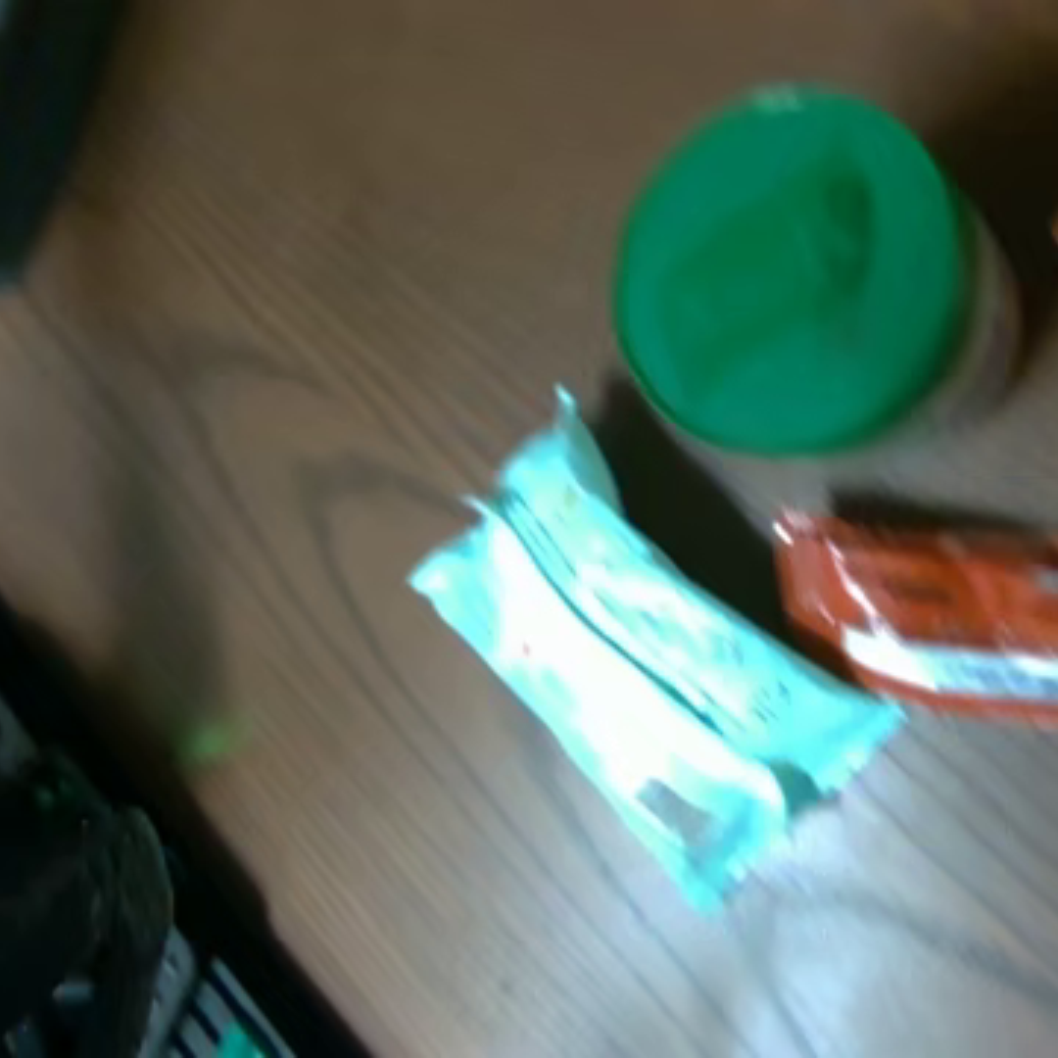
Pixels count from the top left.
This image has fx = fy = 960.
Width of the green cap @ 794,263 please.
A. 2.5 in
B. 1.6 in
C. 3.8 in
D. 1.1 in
A
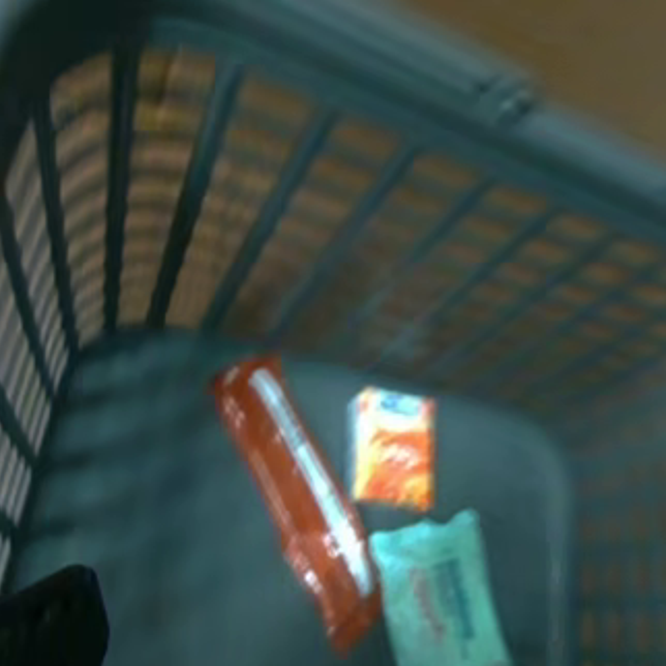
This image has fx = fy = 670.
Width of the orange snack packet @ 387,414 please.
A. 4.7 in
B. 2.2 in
B
